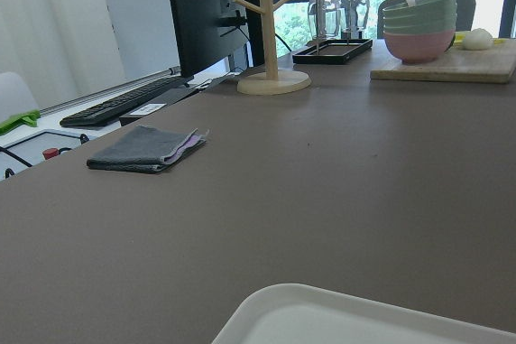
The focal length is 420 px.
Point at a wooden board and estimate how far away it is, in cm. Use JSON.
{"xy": [491, 65], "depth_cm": 74.4}
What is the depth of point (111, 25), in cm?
205.3
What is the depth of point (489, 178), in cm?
42.0
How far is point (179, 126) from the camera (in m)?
0.674
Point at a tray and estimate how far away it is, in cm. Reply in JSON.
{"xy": [336, 51], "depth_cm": 100.1}
